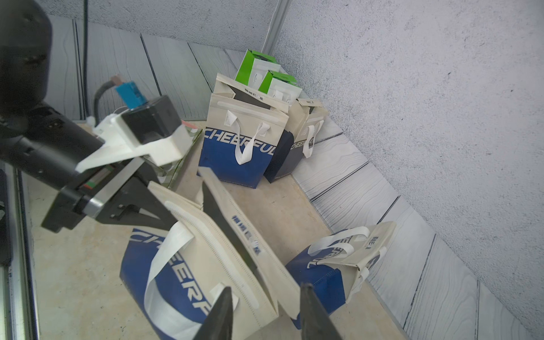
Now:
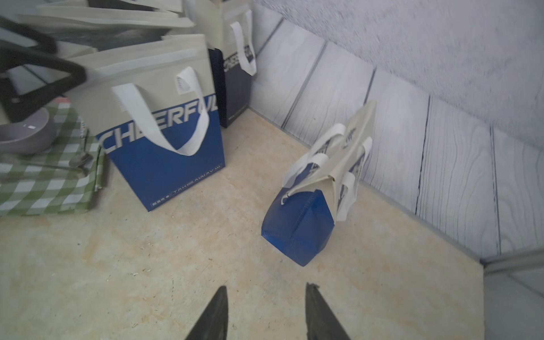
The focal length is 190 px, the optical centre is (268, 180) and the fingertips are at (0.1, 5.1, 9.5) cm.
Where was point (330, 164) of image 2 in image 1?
[357, 256]
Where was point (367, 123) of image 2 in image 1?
[387, 238]
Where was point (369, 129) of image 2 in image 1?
[386, 241]
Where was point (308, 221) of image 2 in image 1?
[321, 290]
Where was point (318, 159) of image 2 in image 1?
[347, 247]
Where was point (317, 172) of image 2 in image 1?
[345, 257]
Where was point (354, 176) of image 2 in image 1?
[368, 272]
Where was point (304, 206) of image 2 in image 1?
[322, 277]
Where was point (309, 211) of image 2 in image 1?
[324, 282]
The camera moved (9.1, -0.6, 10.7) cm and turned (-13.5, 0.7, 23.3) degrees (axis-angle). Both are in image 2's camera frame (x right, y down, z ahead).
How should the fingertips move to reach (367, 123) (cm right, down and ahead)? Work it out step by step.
Same point in image 1: (387, 238)
Lens distortion: small, but non-square pixels can throw off triangulation
Estimated depth ≈ 27.0 cm
Right of the camera ≈ 14.0 cm
Down from the camera ≈ -7.5 cm
Offset = (right, down, depth) - fingertips = (14.0, -7.5, 27.0) - (0.1, 5.1, 9.5) = (13.9, -12.6, 17.5) cm
If I closed now, would that point be between the fingertips? no
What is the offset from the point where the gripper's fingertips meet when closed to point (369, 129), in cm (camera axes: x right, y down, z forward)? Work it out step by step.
Same point in image 1: (386, 241)
Lens distortion: small, but non-square pixels can throw off triangulation
Estimated depth ≈ 27.9 cm
Right of the camera ≈ 14.8 cm
Down from the camera ≈ -7.1 cm
Offset = (right, down, depth) - fingertips = (14.8, -7.1, 27.9) - (0.1, 5.1, 9.5) = (14.7, -12.2, 18.4) cm
If I closed now, would that point be between the fingertips? no
